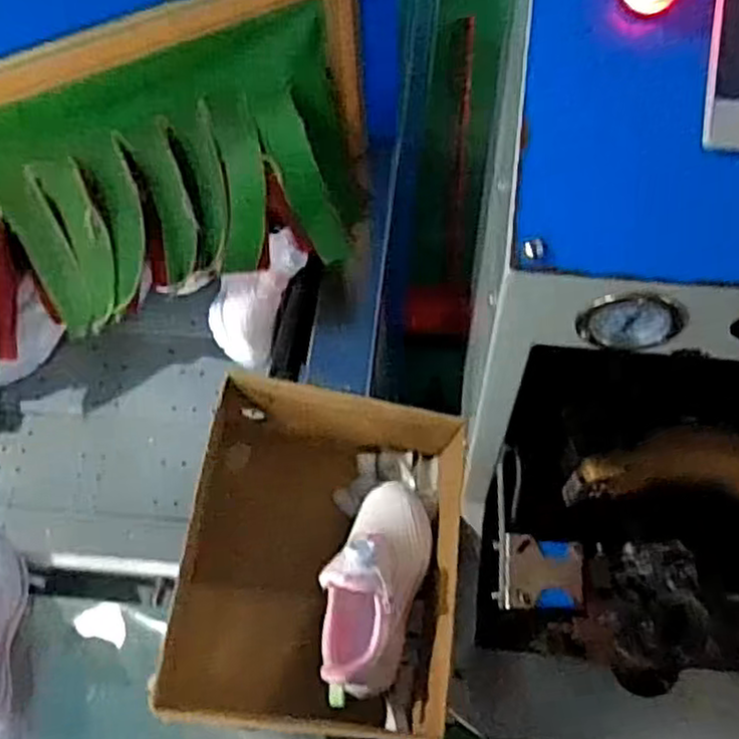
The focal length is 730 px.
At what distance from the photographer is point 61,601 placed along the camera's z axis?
77.4 cm

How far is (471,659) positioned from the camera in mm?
675

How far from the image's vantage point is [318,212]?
0.896 meters

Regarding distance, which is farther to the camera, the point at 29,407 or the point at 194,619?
the point at 29,407

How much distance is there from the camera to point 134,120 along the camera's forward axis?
843 millimetres

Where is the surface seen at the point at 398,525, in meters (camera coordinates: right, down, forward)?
(0.029, 0.160, 0.723)

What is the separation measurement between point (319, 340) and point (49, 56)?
0.405 m

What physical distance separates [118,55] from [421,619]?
679mm

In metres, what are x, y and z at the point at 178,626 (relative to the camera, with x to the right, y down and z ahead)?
(-0.183, 0.248, 0.691)

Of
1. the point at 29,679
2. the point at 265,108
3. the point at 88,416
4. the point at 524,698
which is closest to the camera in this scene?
the point at 524,698

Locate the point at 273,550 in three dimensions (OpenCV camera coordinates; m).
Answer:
(-0.101, 0.195, 0.764)

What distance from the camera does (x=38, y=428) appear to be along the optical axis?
937 millimetres

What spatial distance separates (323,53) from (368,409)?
1.310 ft

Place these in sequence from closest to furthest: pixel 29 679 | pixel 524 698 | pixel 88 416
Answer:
pixel 524 698, pixel 29 679, pixel 88 416

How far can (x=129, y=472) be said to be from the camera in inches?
35.62

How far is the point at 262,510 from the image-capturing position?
76.6 centimetres

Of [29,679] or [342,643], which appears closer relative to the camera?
[342,643]

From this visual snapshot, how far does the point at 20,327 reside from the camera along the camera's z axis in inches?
35.70

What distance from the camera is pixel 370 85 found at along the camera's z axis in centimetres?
92.5

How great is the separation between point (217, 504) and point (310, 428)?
12.2 cm

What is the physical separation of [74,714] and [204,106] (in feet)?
2.170

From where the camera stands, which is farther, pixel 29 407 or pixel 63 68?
pixel 29 407

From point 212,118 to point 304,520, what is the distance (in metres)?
0.458
